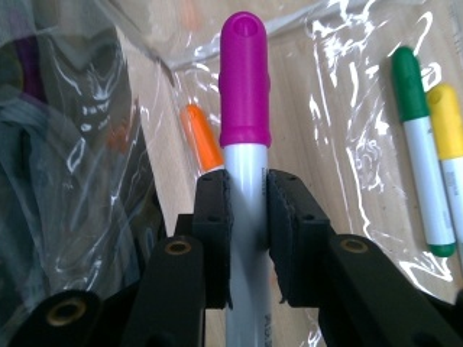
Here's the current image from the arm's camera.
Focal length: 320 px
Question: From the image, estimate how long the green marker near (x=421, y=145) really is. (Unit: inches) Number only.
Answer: 5.2

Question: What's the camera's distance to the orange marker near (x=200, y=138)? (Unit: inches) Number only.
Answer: 8.3

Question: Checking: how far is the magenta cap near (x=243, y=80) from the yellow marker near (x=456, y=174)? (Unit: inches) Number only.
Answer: 6.5

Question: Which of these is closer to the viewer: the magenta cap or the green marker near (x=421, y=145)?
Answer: magenta cap

